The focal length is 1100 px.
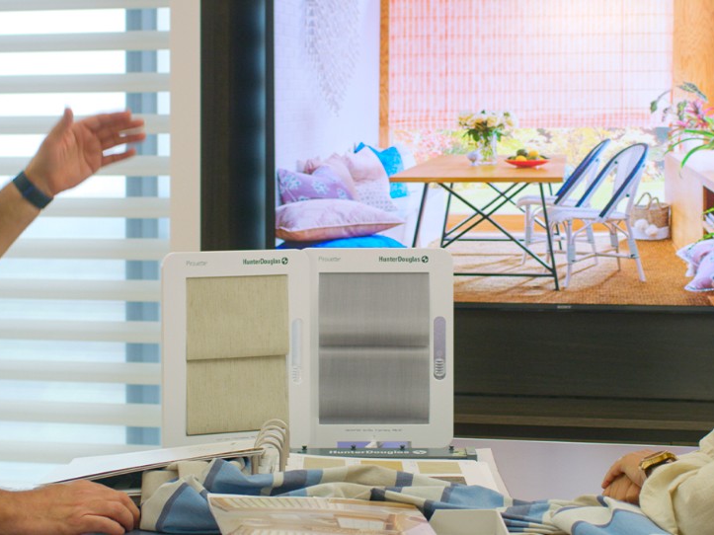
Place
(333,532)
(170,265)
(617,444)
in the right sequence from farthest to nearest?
(617,444), (170,265), (333,532)

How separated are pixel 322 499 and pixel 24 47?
275 centimetres

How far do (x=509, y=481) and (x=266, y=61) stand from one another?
168cm

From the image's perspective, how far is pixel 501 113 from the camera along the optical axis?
395 centimetres

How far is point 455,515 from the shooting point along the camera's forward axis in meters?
1.62

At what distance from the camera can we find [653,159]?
3.82 m

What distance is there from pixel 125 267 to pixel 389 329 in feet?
6.01

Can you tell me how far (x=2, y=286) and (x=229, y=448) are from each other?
7.34 feet

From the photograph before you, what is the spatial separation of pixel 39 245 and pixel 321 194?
1.03m

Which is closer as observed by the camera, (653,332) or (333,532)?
(333,532)

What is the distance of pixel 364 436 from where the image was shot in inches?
96.0

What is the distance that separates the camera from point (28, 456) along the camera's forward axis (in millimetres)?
3944

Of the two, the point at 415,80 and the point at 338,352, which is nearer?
the point at 338,352

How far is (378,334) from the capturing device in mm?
2441

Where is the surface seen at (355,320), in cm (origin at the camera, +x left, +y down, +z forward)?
(0, 12, 245)

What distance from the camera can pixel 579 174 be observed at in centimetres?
391

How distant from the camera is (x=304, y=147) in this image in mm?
4079

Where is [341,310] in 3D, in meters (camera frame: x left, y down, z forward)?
(0.03, 0.10, 2.44)

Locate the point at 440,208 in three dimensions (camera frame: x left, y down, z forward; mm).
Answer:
(-306, -214, 3998)

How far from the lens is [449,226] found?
13.1ft

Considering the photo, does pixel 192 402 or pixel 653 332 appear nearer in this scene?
pixel 192 402

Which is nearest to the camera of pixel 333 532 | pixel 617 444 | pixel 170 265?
pixel 333 532

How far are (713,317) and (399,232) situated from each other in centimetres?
116
